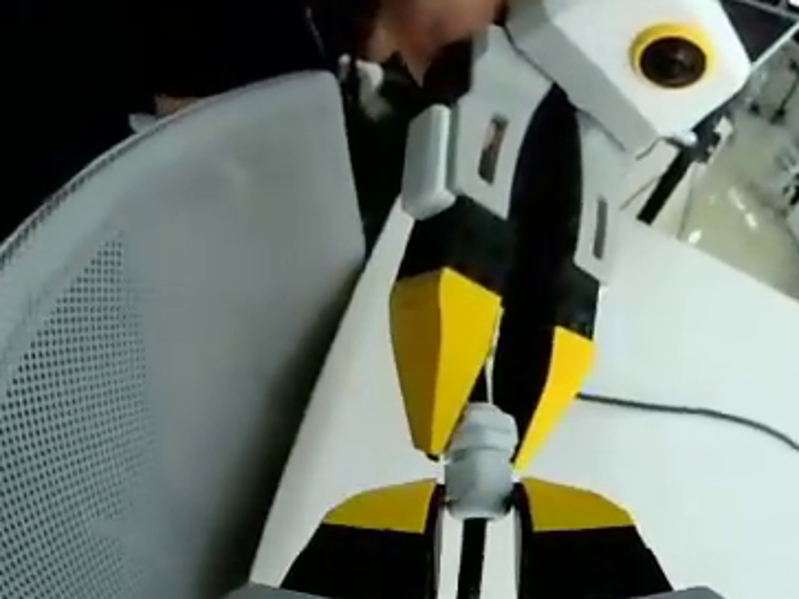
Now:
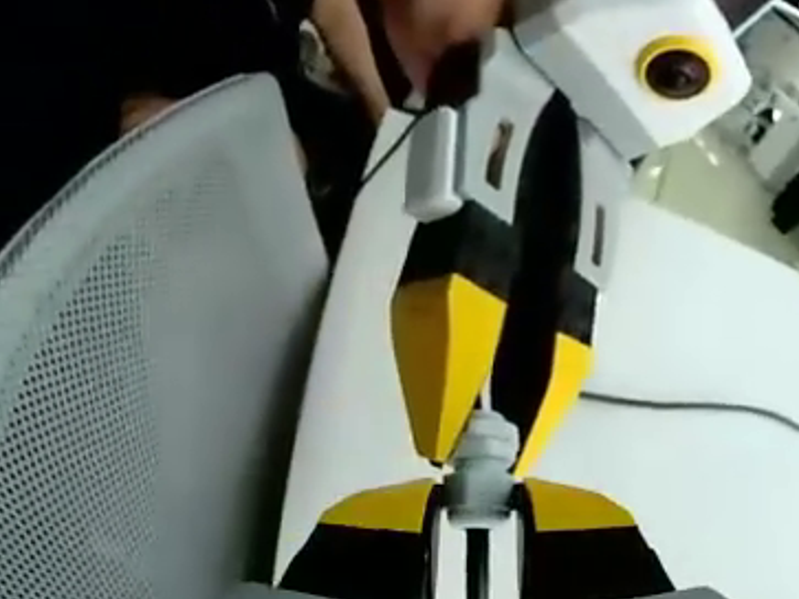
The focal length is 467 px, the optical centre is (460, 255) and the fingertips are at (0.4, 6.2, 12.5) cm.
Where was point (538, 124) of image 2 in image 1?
[534, 119]
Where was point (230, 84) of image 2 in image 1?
[263, 85]
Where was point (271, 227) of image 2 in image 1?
[302, 224]
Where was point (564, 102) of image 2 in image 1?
[561, 96]
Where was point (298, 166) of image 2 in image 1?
[347, 172]
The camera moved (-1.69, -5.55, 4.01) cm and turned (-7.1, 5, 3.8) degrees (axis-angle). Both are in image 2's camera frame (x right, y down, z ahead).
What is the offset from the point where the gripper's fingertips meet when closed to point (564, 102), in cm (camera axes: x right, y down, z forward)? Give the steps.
Same point in image 1: (561, 96)
Lens distortion: too large to triangulate
Depth by eye ≈ 16.3 cm
Right of the camera ≈ 3.8 cm
Down from the camera ≈ -5.7 cm
From the fingertips = (right, down, depth) - fingertips = (3.8, -5.7, 16.3) - (0.4, 6.2, 12.5) = (3.4, -11.9, 3.8) cm
If I closed now, would that point be between the fingertips? no
